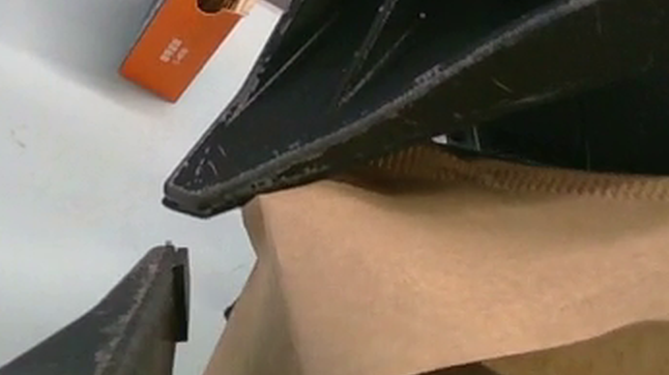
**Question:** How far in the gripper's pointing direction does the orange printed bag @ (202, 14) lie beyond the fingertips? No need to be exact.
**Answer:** About 36 cm

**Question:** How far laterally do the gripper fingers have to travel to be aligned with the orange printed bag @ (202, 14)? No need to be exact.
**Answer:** 4 cm left

